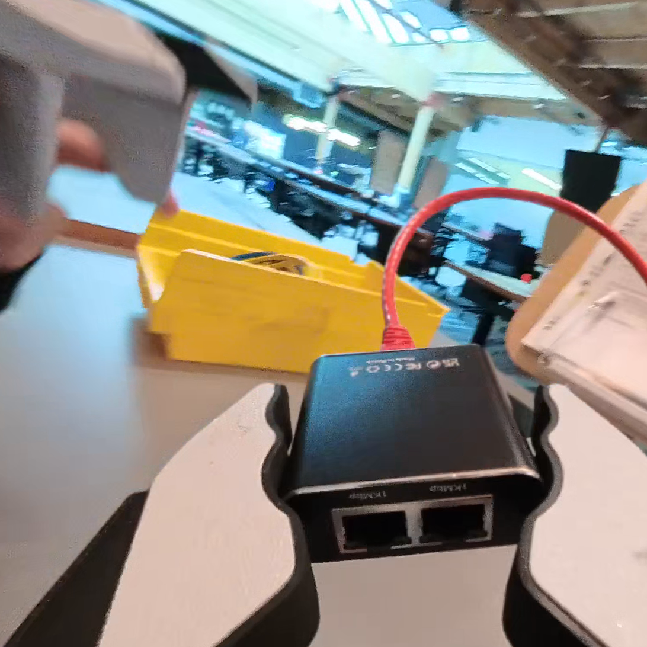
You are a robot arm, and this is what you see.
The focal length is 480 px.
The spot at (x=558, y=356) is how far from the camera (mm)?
418 mm.

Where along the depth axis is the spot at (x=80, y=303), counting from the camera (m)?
0.539 m.

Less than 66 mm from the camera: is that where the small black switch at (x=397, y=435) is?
No.

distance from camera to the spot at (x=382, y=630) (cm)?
21.4 cm.

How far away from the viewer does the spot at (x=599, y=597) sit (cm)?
5.7 cm.

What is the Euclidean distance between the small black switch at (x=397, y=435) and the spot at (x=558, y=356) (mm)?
378 mm.

